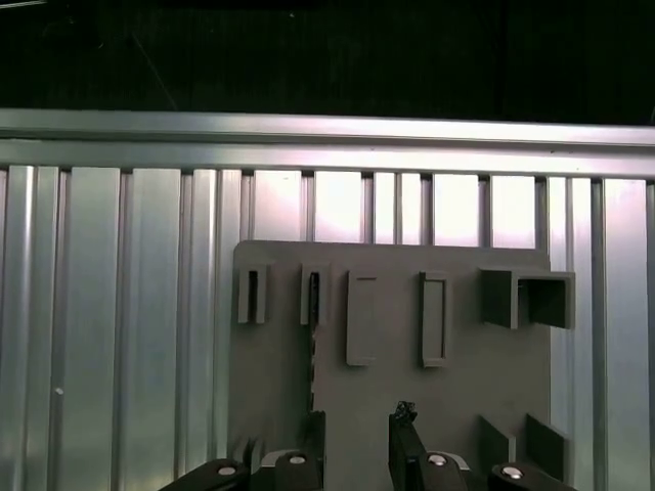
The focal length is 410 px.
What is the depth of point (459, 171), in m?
0.272
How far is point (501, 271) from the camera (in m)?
0.237
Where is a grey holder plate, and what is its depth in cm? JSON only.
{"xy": [405, 332], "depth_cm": 26.0}
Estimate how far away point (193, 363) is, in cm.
26.0
